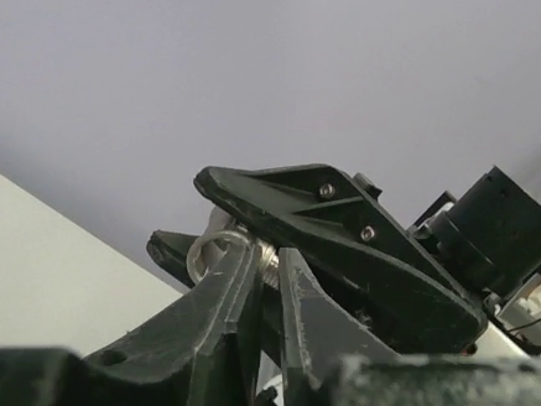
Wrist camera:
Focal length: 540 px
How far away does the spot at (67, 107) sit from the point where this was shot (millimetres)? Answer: 827 millimetres
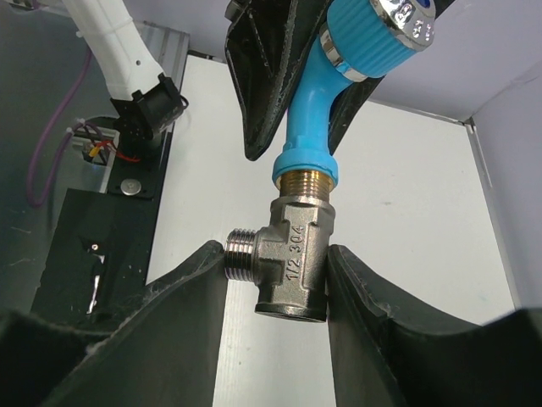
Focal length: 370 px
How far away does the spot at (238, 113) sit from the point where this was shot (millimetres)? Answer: 714 millimetres
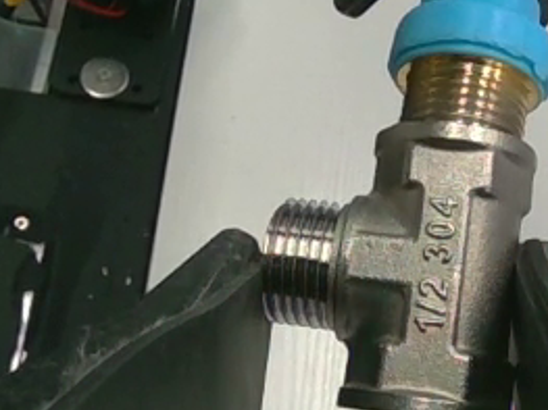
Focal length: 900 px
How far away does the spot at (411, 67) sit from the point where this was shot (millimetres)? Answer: 143 millimetres
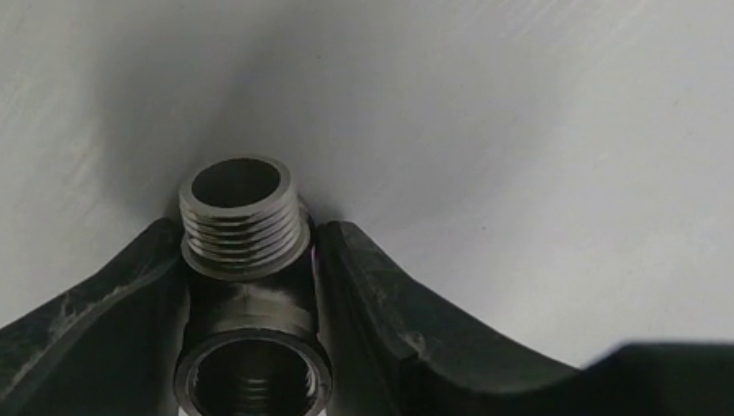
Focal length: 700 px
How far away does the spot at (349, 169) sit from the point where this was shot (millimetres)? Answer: 143 millimetres
